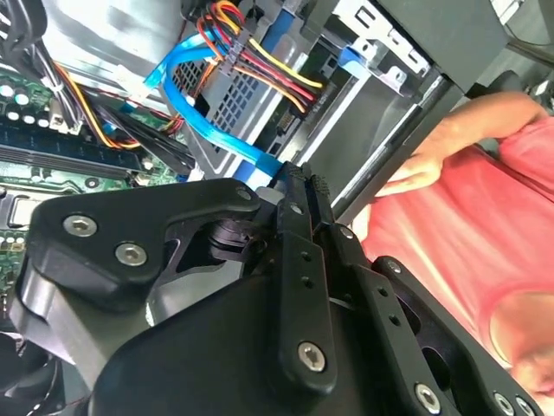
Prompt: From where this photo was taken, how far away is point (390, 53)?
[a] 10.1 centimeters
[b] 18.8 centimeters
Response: [b]

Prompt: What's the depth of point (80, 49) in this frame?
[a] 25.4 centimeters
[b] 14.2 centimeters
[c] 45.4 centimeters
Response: [a]

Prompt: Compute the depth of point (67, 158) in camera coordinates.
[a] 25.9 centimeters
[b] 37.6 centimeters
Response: [a]

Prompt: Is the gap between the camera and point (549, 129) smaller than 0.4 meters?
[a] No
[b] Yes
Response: [a]

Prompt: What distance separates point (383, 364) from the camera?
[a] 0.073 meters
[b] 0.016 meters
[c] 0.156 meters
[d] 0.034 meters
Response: [a]

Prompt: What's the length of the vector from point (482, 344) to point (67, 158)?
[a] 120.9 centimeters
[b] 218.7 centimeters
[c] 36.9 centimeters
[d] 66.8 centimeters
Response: [d]

